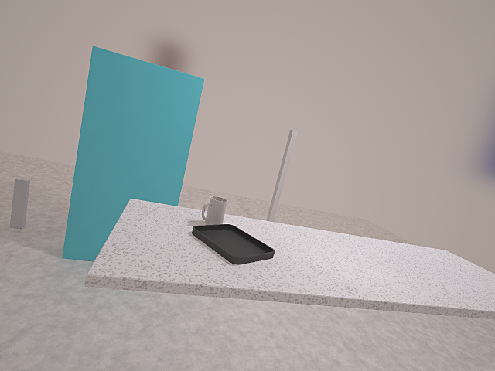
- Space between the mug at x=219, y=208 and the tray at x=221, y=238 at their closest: 2cm
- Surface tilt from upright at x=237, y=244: 90 deg
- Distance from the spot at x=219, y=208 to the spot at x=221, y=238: 13cm
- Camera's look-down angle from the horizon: 9 deg
